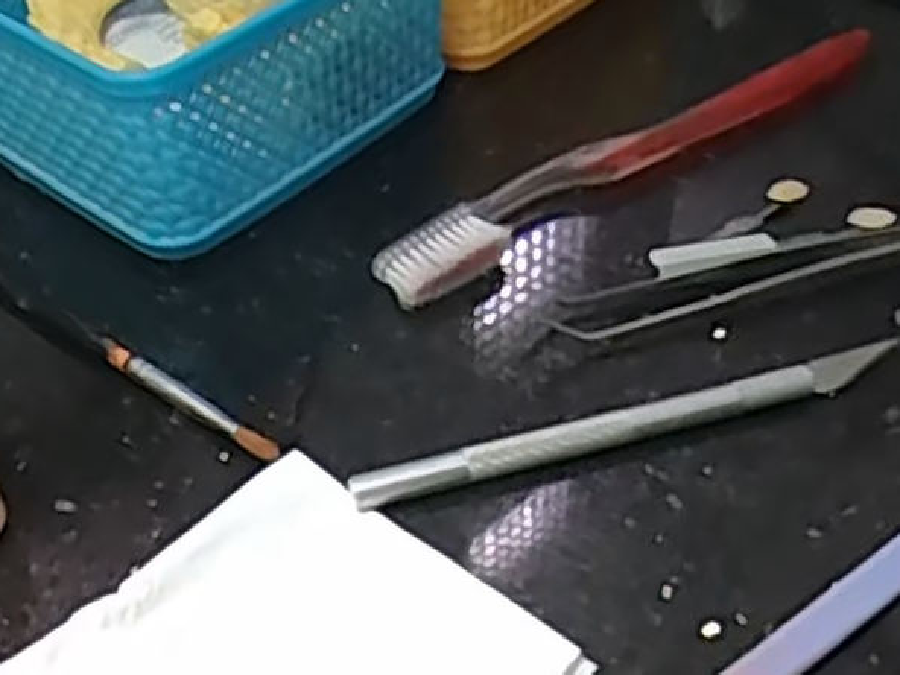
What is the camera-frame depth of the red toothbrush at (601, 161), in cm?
36.0
